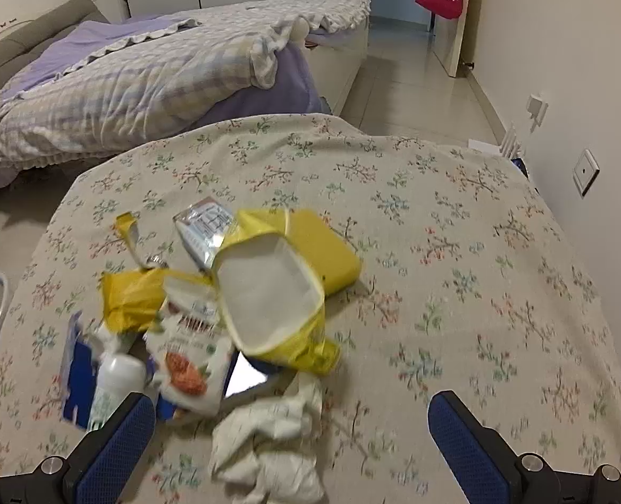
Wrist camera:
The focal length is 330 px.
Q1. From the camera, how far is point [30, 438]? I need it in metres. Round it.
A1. I'd say 0.18m.

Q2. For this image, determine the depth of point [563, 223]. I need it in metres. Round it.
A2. Somewhere near 0.64m.

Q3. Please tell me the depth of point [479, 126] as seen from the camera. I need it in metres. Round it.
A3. About 1.31m from the camera.

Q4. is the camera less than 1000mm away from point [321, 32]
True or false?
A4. true

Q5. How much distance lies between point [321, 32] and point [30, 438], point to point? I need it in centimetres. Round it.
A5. It's about 82cm.

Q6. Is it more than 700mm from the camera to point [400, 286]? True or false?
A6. false

